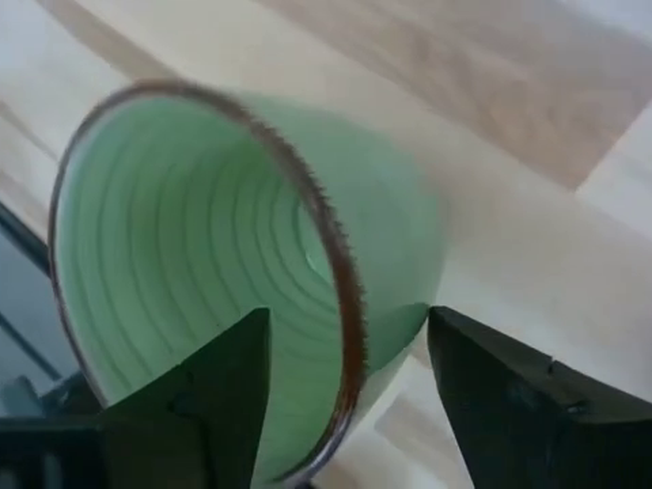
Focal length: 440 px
As seen in the photo, which lies farther from the camera: the spot at pixel (15,275) or the spot at pixel (564,175)?
[a] the spot at pixel (15,275) [b] the spot at pixel (564,175)
[a] the spot at pixel (15,275)
I need the actual distance from the spot at pixel (261,367) to the spot at pixel (390,60), not the on-screen one.
[a] 2 inches [b] 5 inches [c] 7 inches [d] 3 inches
[b] 5 inches
Find the real distance, not the image one, between the spot at pixel (15,275) and the spot at pixel (461,109).
[a] 12 inches [b] 24 inches [c] 3 inches [d] 6 inches
[a] 12 inches
Estimate the camera's range to the spot at pixel (390,60).
[a] 28 inches [b] 7 inches [c] 17 inches [d] 11 inches
[b] 7 inches
Give me the range from the camera to the spot at pixel (413,144).
[a] 12 inches [b] 20 inches [c] 7 inches
[c] 7 inches
